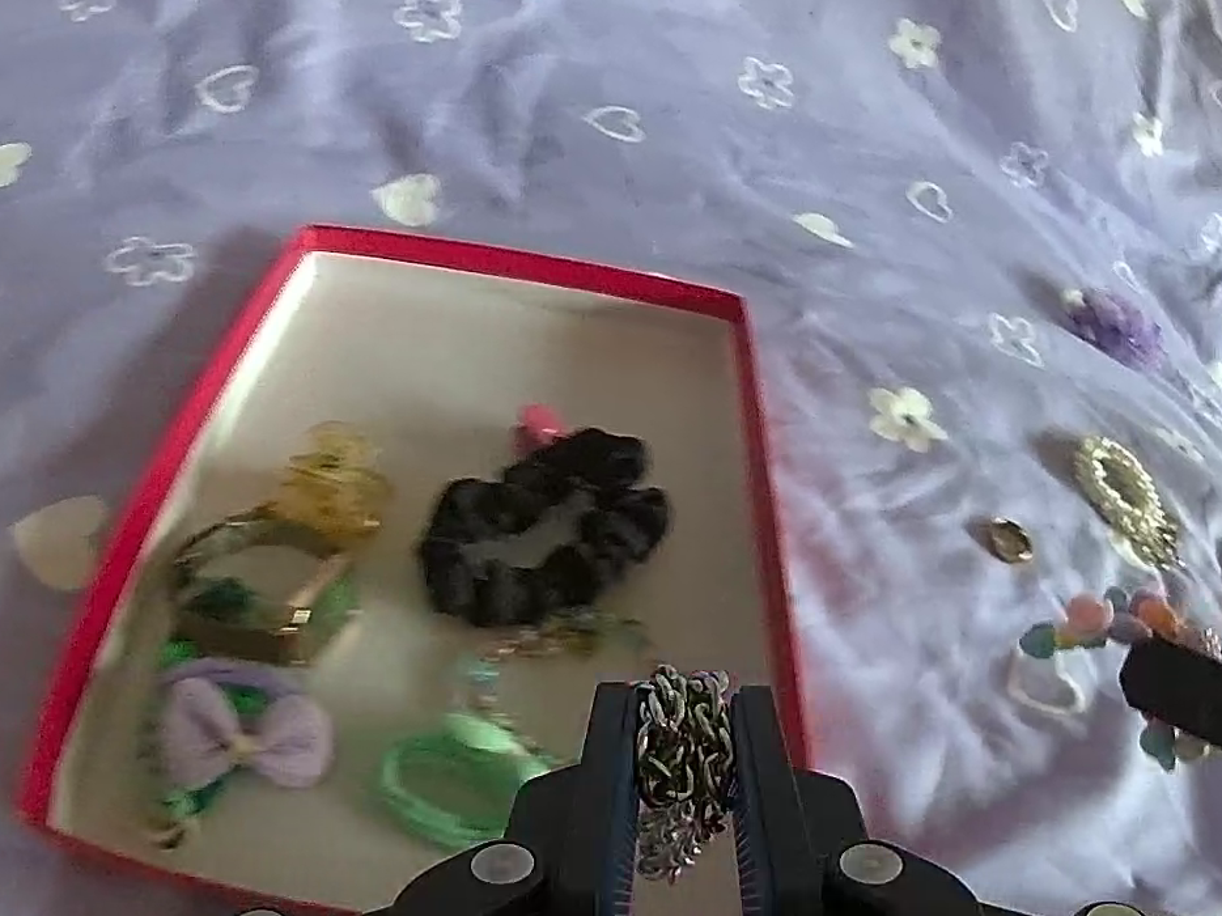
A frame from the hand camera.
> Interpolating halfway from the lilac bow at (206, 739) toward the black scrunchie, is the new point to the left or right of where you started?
right
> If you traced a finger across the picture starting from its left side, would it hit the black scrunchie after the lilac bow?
yes
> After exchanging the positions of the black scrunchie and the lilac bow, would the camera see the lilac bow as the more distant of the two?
yes
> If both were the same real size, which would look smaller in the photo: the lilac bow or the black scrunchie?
the black scrunchie
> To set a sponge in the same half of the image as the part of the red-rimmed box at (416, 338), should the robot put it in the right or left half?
left
